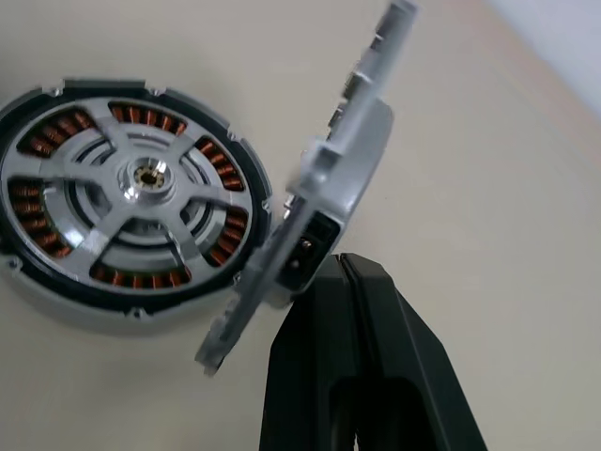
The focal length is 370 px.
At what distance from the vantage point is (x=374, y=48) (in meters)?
0.072

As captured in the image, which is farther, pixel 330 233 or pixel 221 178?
pixel 221 178

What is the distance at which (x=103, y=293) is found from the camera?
4.64 inches

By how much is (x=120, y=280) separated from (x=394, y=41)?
0.107 metres

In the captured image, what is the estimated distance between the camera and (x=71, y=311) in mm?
123

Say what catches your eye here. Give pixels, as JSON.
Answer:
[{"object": "lid", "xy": [324, 188]}]

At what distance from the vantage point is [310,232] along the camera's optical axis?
2.80 inches

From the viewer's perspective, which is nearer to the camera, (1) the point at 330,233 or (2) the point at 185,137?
(1) the point at 330,233

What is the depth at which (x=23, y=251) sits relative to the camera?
11.2 cm

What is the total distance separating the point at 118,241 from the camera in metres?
0.121

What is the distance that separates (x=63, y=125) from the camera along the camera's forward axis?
0.127 m

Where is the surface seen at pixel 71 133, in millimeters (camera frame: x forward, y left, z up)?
(127, 76, 31)

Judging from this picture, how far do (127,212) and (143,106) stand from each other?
1.83 inches

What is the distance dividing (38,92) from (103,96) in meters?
0.021

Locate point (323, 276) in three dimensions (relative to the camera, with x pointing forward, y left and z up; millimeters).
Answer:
(74, -6, -10)

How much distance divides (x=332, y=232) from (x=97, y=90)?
116mm

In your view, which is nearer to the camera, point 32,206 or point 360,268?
point 360,268

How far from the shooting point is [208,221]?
14.2 cm
